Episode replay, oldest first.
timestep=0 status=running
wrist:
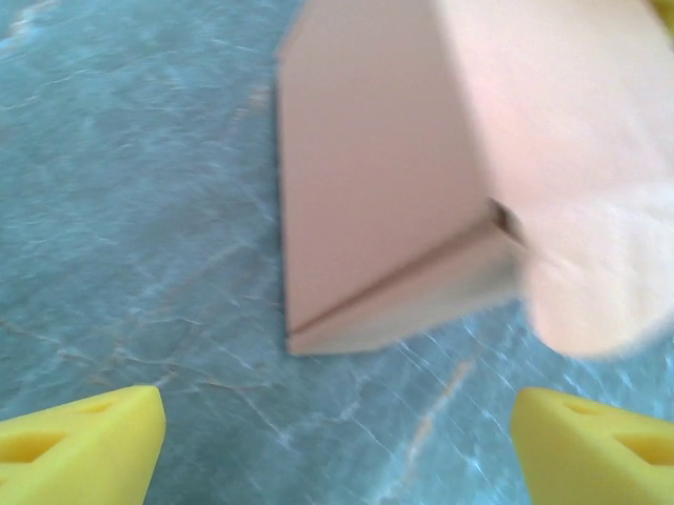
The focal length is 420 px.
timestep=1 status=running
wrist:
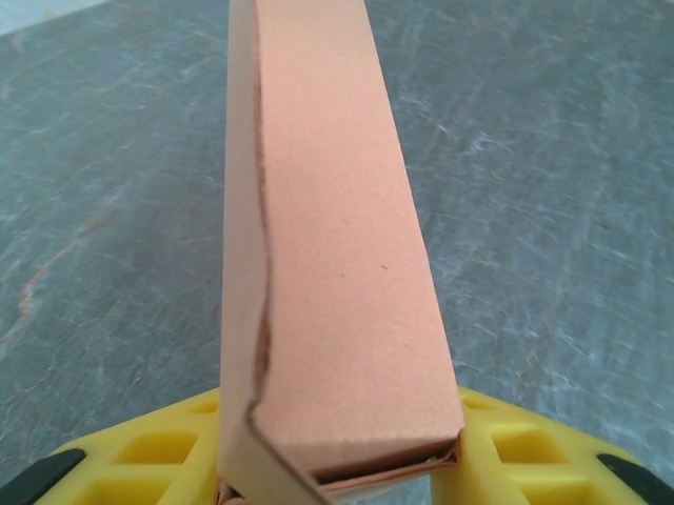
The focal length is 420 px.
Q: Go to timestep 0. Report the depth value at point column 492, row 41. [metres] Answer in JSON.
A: {"estimate_m": 0.091}
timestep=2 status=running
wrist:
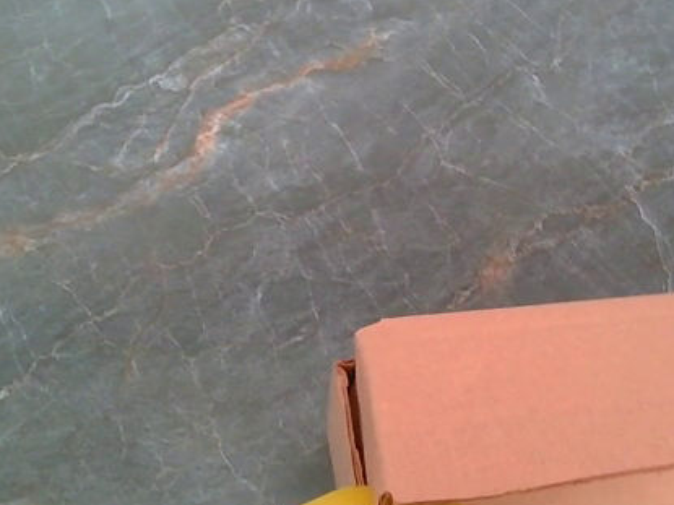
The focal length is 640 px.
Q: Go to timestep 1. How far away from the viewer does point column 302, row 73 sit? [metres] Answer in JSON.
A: {"estimate_m": 0.107}
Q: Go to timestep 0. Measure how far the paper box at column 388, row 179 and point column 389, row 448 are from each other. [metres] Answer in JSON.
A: {"estimate_m": 0.108}
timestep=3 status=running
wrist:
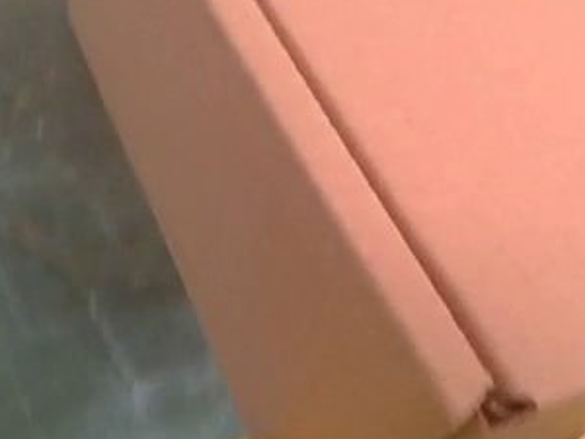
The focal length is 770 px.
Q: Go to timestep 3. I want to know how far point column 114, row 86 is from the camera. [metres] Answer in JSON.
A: {"estimate_m": 0.123}
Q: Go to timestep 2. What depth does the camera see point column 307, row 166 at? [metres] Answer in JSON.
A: {"estimate_m": 0.232}
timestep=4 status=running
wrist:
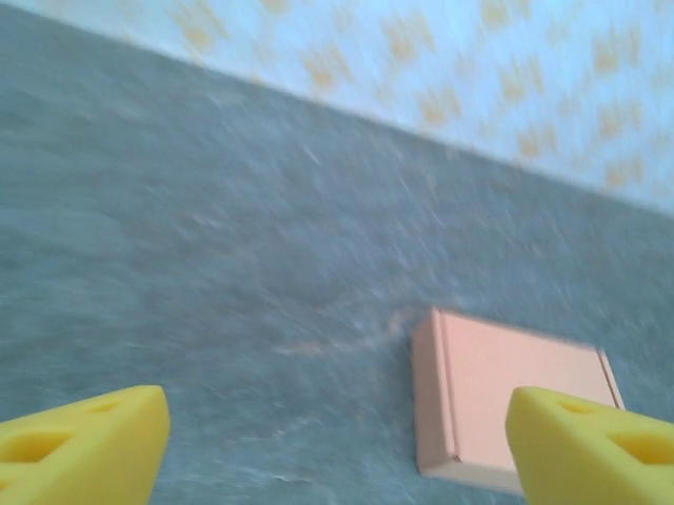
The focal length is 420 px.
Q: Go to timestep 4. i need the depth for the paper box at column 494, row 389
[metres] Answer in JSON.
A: {"estimate_m": 0.277}
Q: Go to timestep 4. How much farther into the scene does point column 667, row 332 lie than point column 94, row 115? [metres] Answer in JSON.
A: {"estimate_m": 0.086}
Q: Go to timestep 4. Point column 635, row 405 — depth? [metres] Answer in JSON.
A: {"estimate_m": 0.367}
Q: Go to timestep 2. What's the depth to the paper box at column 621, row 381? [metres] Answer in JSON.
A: {"estimate_m": 0.094}
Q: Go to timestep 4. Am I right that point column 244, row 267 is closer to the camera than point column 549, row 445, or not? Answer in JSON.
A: {"estimate": false}
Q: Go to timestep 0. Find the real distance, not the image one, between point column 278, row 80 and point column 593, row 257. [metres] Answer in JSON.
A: {"estimate_m": 0.179}
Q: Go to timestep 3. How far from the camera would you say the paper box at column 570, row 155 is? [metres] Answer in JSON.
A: {"estimate_m": 0.094}
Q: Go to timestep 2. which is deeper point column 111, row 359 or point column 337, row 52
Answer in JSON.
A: {"estimate": "point column 337, row 52"}
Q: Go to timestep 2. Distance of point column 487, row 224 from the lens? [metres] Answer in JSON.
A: {"estimate_m": 0.226}
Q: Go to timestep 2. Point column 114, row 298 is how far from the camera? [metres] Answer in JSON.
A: {"estimate_m": 0.212}
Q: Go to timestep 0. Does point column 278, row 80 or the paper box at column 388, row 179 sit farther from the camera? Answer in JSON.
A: {"estimate": "point column 278, row 80"}
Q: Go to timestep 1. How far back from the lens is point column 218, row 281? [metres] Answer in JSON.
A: {"estimate_m": 0.238}
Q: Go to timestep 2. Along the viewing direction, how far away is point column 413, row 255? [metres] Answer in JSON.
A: {"estimate_m": 0.220}
